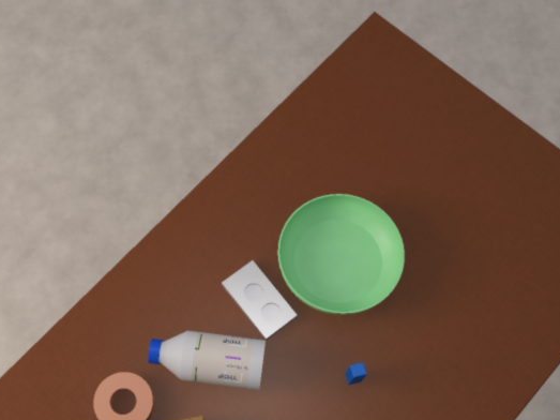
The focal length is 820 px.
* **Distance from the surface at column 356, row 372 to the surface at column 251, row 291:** 17 cm
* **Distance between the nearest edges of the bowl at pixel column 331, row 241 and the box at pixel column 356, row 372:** 6 cm
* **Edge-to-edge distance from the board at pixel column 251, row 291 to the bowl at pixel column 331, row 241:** 2 cm
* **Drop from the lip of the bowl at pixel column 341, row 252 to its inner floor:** 3 cm
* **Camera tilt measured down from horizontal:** 67 degrees
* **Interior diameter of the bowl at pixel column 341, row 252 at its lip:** 15 cm
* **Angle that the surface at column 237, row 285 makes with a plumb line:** 90 degrees
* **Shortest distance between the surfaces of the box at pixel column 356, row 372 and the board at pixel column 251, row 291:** 9 cm
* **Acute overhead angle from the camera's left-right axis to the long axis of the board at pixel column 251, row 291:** 52 degrees
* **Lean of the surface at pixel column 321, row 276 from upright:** 90 degrees
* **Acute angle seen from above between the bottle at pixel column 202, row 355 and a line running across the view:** 6 degrees
